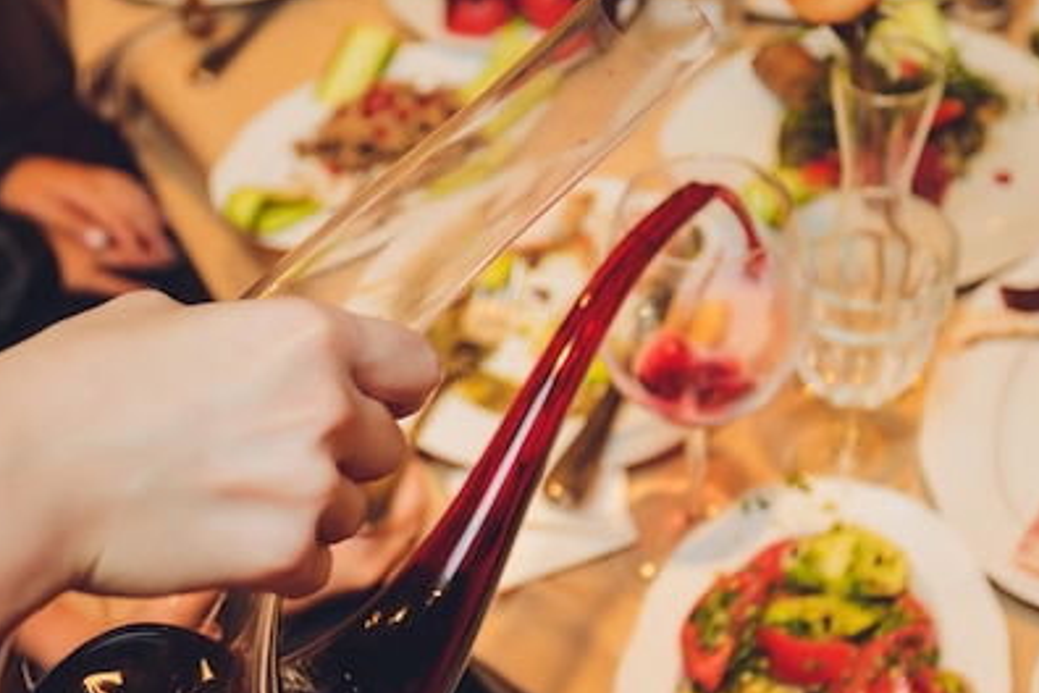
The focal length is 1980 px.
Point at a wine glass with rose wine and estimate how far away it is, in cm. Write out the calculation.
Position in the image: (707, 313)
Endpoints: (654, 565), (722, 156)
Size in the image = sqrt((722 - 654)^2 + (565 - 156)^2) = 415 px
True size: about 18.8 cm
Distance from the camera = focal length * true size / size in the image = 1980 * 18.8 / 415 = 89.7 cm
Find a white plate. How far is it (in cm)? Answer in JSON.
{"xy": [1000, 177], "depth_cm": 103.7}
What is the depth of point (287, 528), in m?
0.62
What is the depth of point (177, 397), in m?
0.62
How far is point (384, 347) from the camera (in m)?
0.64
